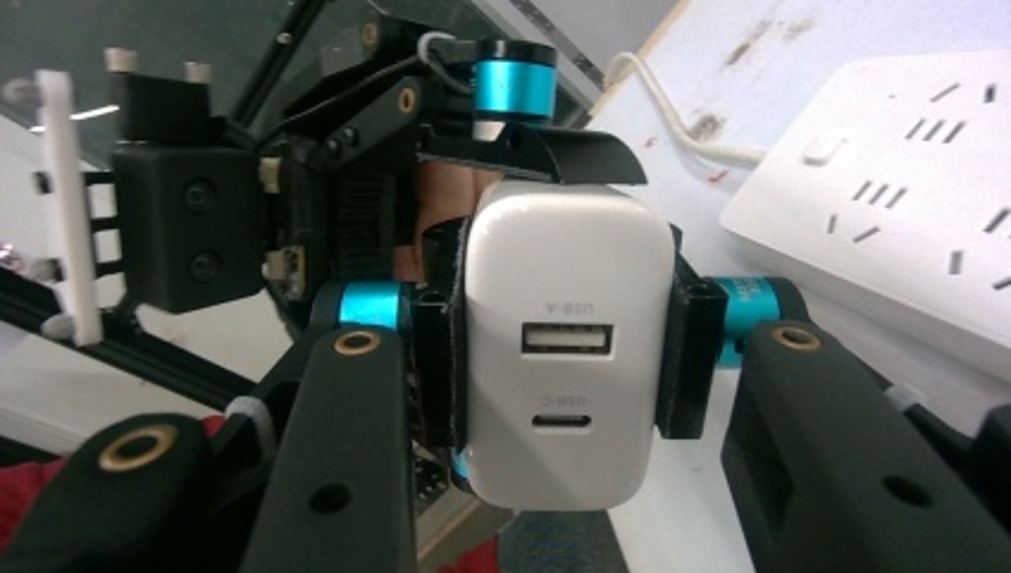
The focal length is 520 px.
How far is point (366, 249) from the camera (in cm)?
16.5
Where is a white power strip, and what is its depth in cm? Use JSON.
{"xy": [869, 211], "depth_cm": 16.9}
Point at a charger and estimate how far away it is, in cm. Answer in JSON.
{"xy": [571, 244], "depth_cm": 8.5}
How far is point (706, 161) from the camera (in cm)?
31.1
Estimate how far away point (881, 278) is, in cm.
15.4
